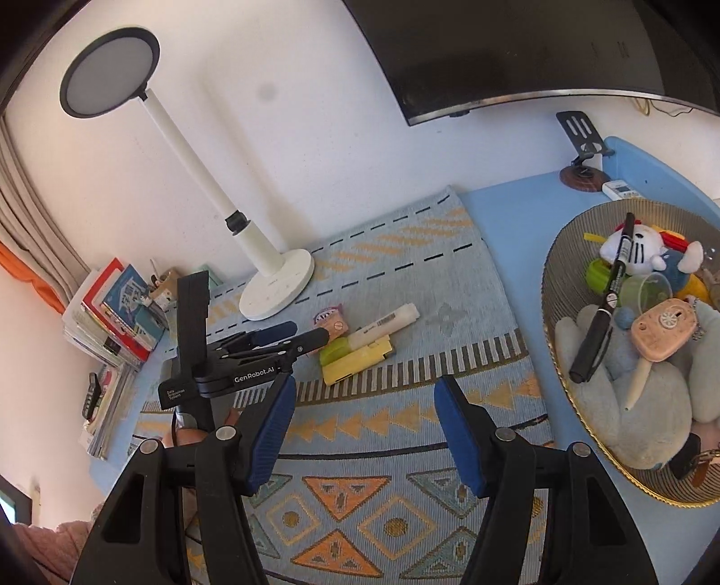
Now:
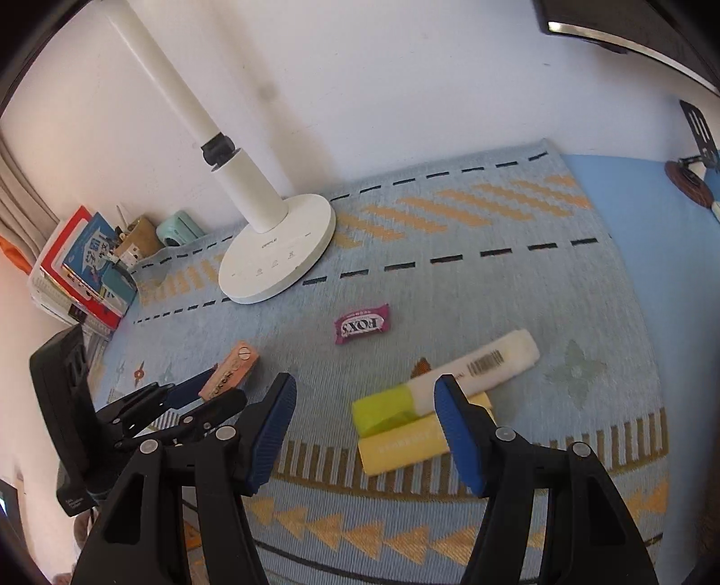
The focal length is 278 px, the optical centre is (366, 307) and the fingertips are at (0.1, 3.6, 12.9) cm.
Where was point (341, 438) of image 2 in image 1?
[314, 374]
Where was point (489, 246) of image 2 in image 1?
[401, 264]
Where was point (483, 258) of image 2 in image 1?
[396, 271]
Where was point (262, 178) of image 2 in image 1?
[266, 240]
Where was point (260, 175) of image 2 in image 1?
[265, 238]
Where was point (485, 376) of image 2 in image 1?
[385, 325]
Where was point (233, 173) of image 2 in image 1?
[247, 237]
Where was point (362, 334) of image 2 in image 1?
[326, 319]
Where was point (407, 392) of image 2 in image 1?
[346, 338]
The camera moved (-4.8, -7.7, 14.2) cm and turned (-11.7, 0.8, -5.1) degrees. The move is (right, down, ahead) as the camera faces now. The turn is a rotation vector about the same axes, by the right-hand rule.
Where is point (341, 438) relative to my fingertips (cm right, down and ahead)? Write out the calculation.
Match in image 1: (314, 374)
Lens distortion: small
With the camera's turn undone = (314, 374) rotated by (11.7, -0.8, 5.1) degrees = (308, 311)
Parallax in y = 311 − 438 = -127 px
Pixels from centre = 311 − 307 = 4 px
Depth = (focal length × move down − pixels from centre × move ahead) ÷ parallax = (278 × (-7.7) − 4 × 14.2) ÷ (-127) = (-2140.6 − 56.8) ÷ (-127) = -2197.4 ÷ (-127) = 17.3 cm
Right of the camera ≈ -1.7 cm
Down from the camera ≈ 8.9 cm
From the fingertips = (right, down, depth) − fingertips = (-1.7, 8.9, 17.3) − (0.1, 3.6, 12.9) = (-1.8, 5.3, 4.4) cm
Between the fingers? no
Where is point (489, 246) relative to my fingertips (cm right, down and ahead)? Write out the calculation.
Match in image 1: (401, 264)
Lens distortion: too large to triangulate
Estimated depth ≈ 20.1 cm
Right of the camera ≈ 9.7 cm
Down from the camera ≈ -4.8 cm
From the fingertips = (right, down, depth) − fingertips = (9.7, -4.8, 20.1) − (0.1, 3.6, 12.9) = (9.6, -8.4, 7.2) cm
Between the fingers? no
